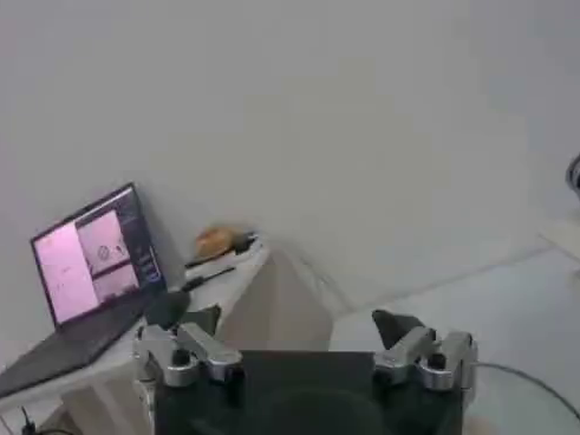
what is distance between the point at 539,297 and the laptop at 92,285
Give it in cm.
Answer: 89.6
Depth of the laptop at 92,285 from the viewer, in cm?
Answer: 90.2
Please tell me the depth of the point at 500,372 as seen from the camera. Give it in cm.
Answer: 49.3
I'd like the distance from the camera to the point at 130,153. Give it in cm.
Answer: 84.9
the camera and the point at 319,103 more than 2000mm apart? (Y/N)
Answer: N
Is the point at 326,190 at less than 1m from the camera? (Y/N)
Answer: Y
